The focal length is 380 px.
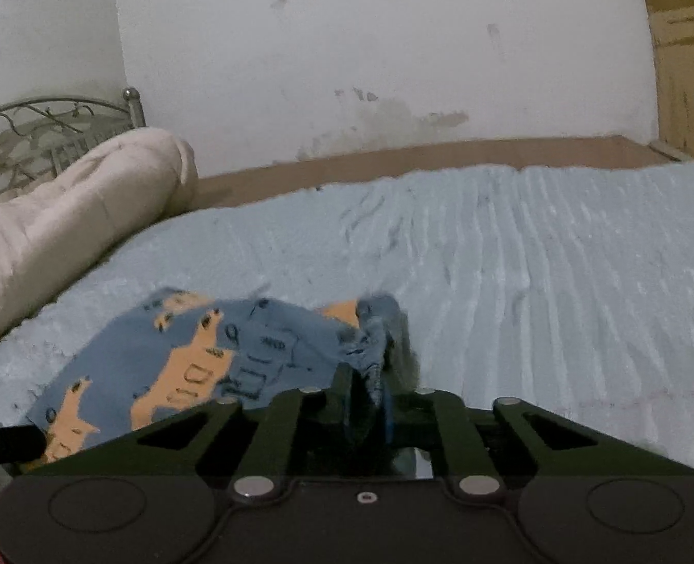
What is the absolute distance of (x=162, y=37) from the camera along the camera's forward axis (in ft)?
4.653

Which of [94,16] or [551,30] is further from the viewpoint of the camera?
[94,16]

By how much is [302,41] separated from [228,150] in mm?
600

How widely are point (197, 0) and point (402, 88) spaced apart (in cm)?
104.6

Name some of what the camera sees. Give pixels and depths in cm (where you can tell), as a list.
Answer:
- pants [173, 359]
- stained white wall [363, 40]: 121.4 cm

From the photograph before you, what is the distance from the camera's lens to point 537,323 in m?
0.214

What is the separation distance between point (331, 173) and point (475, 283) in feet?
2.949

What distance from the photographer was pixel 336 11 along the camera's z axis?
3.873 feet

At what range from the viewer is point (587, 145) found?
94.5 centimetres

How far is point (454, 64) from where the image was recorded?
115.8 cm

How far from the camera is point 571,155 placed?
85.9 cm

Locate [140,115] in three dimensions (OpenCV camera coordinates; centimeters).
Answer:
(-107.4, -85.0, 163.9)

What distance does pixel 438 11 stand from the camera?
3.525 ft

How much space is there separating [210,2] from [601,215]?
5.670ft

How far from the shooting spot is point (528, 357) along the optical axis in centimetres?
18.9

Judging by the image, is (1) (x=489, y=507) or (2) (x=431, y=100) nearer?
(1) (x=489, y=507)

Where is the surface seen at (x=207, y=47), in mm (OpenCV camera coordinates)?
(-629, -1031, 1393)

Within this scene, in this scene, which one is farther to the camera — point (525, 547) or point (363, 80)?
point (363, 80)
